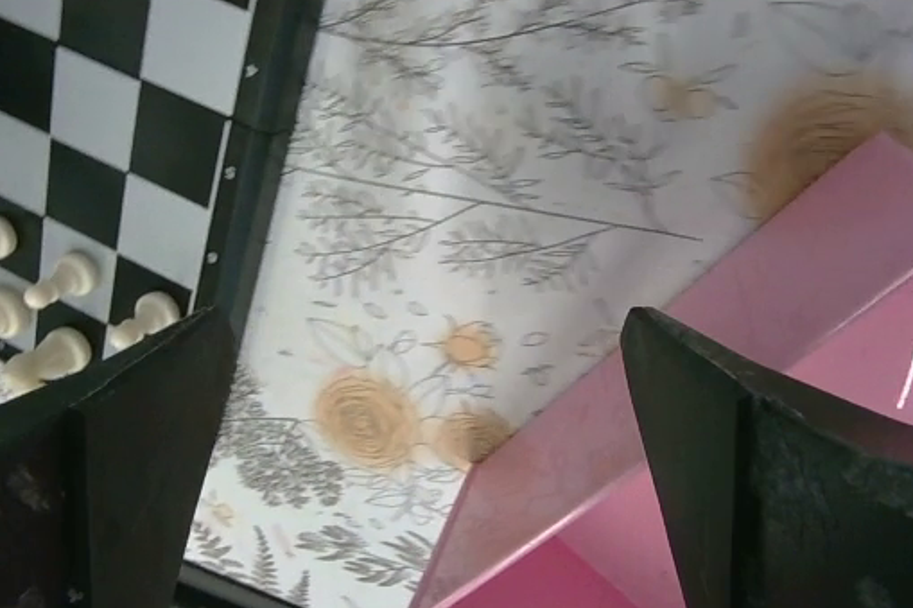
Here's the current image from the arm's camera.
> Which way must the camera pan, left or right, for the board at pixel column 83, row 24 to leave the frame without ever passing the middle?
[A] right [B] left
A
> Suppose the board at pixel column 83, row 24 and a cup placed at the exact middle of the image trade positions. Which way does the board at pixel column 83, row 24 travel, right or left?
[A] left [B] right
B
> For a person standing where the camera is and facing the same way, which hand, right or left, is nearer to the white pawn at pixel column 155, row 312?
[A] left [B] right
A
> Moving the white pawn which way, right or left, would make it less off-centre in the picture?
[A] right [B] left
A
